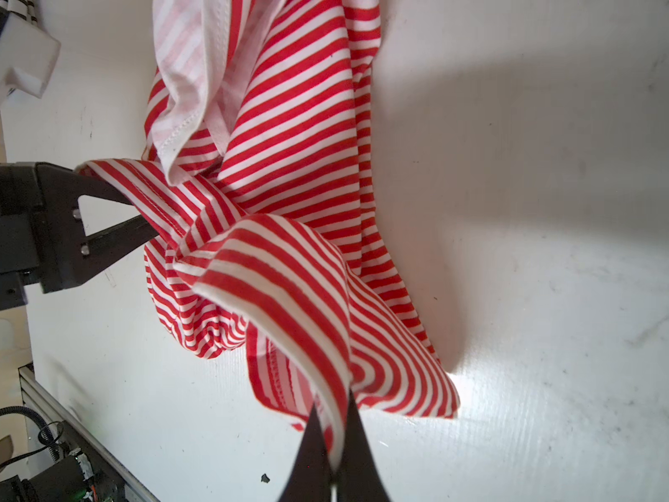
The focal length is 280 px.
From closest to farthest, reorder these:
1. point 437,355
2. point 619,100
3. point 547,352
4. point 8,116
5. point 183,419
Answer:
point 619,100
point 547,352
point 437,355
point 183,419
point 8,116

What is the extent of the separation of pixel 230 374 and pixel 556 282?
0.260 metres

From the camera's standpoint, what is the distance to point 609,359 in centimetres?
13.2

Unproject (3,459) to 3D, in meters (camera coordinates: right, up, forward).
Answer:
(-0.710, -0.416, 0.608)

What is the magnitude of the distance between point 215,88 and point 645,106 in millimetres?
197

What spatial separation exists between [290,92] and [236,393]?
245 millimetres

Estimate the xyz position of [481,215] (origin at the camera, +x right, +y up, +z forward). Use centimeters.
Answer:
(7.7, 1.8, 14.8)

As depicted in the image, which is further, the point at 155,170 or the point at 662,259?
the point at 155,170

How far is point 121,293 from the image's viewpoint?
34.5 cm

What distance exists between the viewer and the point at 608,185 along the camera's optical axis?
0.123m

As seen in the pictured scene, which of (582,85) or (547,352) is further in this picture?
(547,352)

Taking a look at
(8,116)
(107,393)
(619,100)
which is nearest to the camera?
(619,100)

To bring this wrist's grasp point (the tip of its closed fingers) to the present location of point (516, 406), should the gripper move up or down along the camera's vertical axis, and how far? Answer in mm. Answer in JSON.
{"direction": "down", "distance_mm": 30}

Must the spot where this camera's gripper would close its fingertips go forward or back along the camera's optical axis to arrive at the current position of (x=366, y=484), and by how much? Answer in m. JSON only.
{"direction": "back", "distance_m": 0.036}

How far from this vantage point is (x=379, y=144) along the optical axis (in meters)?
0.167

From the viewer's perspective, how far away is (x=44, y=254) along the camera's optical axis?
0.171 meters

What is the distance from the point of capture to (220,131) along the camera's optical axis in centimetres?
17.7

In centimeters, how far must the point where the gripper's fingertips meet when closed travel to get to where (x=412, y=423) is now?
11.7

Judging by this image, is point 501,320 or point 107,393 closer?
point 501,320

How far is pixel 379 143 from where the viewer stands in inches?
6.57

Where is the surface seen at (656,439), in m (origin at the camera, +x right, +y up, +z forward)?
(0.144, -0.079, 0.128)

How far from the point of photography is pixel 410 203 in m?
0.164

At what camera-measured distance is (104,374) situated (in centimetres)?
40.0

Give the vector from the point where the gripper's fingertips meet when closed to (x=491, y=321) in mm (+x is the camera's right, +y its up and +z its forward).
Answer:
(86, 13, 58)

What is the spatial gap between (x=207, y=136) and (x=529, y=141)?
18.1 cm

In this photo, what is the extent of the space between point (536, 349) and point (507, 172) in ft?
0.281

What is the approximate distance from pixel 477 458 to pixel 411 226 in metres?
0.133
